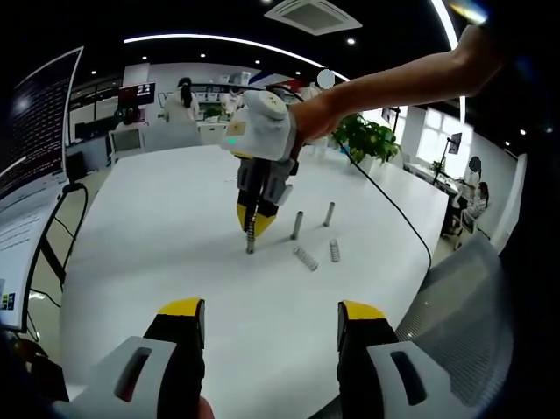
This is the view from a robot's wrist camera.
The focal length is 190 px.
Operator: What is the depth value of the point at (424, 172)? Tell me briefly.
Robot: The depth of the point at (424, 172) is 258.1 centimeters.
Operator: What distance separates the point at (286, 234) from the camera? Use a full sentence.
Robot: The range from the camera to the point at (286, 234) is 37.4 centimeters.
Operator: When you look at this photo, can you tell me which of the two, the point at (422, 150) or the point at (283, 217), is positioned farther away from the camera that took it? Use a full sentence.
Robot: Depth comparison of the point at (422, 150) and the point at (283, 217): the farther is the point at (422, 150).
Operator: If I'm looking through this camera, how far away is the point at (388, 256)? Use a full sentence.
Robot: The image puts the point at (388, 256) at a depth of 35.2 centimeters.
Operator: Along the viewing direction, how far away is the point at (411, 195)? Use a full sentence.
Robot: The camera is separated from the point at (411, 195) by 84.1 centimeters.
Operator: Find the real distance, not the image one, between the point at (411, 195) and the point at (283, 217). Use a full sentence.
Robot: A string stretched from the point at (411, 195) to the point at (283, 217) would measure 83.6 centimeters.
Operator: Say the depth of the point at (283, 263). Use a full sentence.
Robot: Relative to the camera, the point at (283, 263) sits at a depth of 30.1 centimeters.
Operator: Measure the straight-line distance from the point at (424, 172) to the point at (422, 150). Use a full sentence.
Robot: The distance of the point at (424, 172) from the point at (422, 150) is about 229.2 centimeters.
